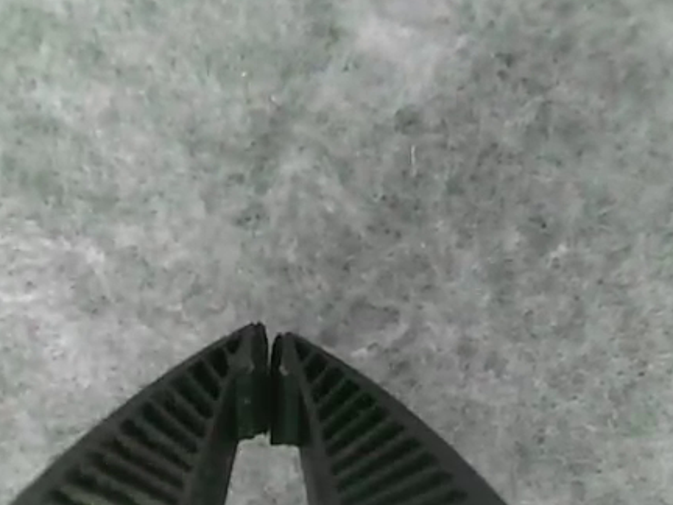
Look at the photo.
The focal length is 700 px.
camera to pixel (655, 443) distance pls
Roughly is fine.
around 0.14 metres

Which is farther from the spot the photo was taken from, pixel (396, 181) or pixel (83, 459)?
pixel (396, 181)

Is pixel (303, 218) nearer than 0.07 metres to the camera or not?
no

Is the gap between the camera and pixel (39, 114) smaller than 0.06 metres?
no

